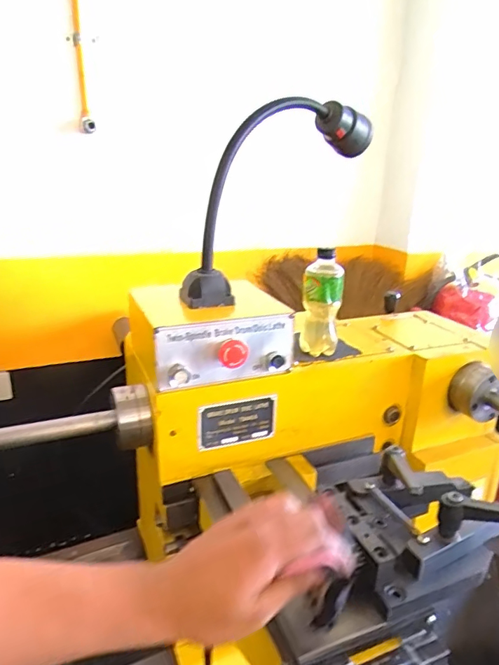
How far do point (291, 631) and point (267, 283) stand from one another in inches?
35.25

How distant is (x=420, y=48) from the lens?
1182 mm

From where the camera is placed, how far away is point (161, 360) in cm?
60.1

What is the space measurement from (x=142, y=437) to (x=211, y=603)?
1.182 feet

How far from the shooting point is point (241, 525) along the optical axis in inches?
14.34

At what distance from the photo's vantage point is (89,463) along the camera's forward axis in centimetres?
126.5

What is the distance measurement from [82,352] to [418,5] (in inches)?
44.17

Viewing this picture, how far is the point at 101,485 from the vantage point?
132.4cm

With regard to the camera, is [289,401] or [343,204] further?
[343,204]

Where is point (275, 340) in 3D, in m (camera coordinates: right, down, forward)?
(0.036, 0.011, 0.652)

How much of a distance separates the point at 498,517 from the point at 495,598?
52.9cm

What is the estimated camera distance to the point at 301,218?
3.791 feet

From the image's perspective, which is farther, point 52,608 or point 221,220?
point 221,220

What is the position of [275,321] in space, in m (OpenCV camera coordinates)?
(0.034, -0.015, 0.642)

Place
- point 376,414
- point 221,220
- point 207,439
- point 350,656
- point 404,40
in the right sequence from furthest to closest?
point 404,40, point 221,220, point 376,414, point 207,439, point 350,656

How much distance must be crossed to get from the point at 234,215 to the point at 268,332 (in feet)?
1.59

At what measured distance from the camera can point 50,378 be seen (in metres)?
1.11

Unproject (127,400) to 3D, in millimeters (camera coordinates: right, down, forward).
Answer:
(-170, 95, 664)

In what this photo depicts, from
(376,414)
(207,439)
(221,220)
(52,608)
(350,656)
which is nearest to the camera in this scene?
(52,608)

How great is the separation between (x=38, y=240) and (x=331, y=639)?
117.8 cm

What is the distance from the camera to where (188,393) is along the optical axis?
63.1cm

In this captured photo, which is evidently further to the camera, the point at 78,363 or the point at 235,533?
the point at 78,363

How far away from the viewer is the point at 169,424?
634mm
